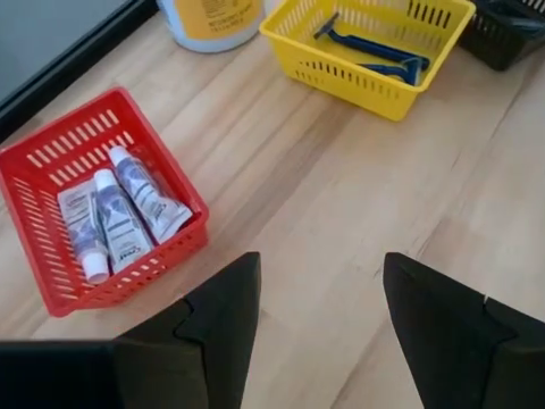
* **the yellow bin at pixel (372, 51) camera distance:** 355 mm.
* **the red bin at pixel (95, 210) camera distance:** 302 mm.
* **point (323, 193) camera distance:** 301 mm.
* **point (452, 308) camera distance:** 68 mm.
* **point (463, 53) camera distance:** 349 mm.
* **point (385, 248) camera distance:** 273 mm.
